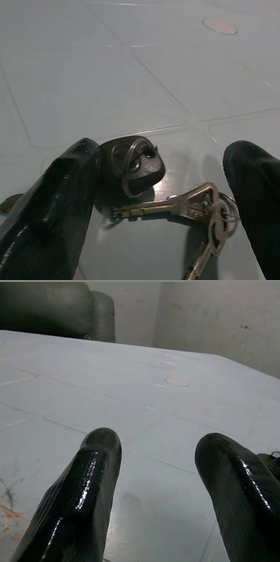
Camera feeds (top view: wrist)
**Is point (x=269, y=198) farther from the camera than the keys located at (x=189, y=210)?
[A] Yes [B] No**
B

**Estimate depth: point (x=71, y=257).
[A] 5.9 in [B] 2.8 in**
B

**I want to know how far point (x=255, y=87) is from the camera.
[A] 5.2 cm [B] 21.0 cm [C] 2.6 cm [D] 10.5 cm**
B

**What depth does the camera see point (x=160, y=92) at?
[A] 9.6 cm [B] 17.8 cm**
B

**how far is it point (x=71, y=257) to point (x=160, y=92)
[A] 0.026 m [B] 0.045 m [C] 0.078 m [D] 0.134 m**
D

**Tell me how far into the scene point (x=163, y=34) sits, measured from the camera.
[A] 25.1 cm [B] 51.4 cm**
A

